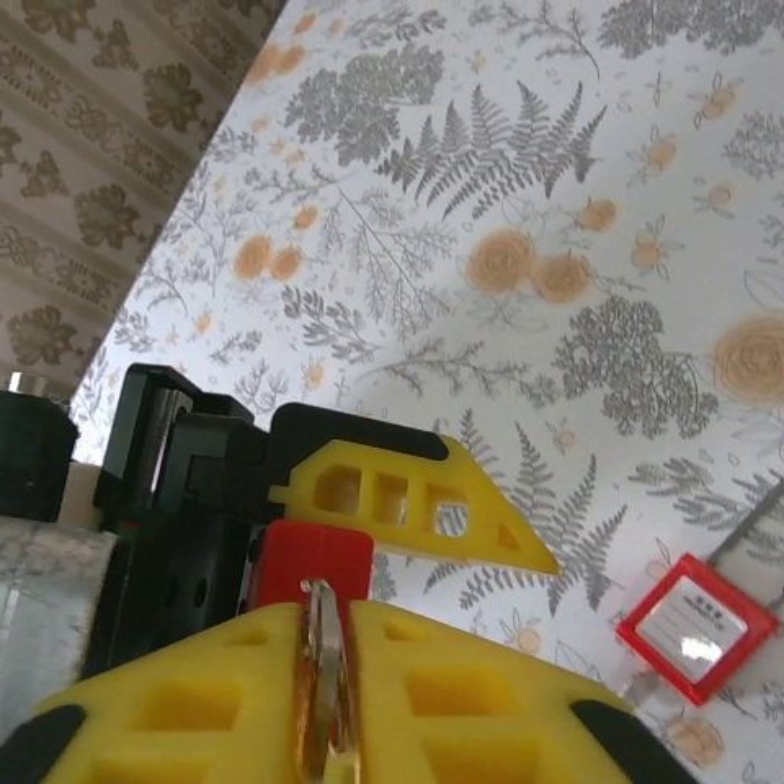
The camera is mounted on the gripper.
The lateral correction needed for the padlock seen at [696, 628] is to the right.
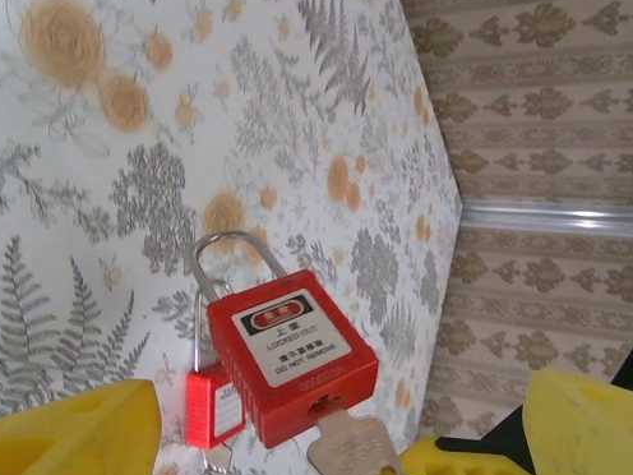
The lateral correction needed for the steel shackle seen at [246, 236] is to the left.
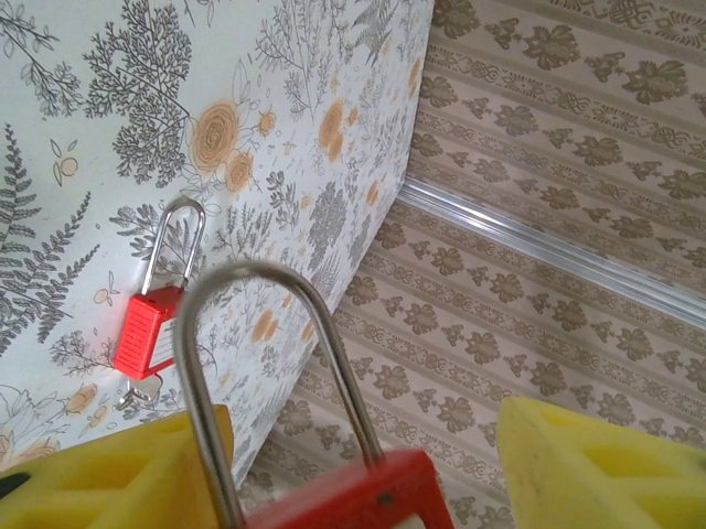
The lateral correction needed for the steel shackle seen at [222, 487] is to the left.
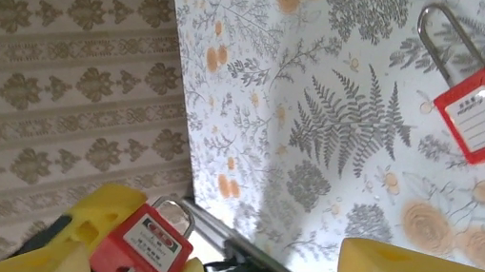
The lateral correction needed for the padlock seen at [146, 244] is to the left.
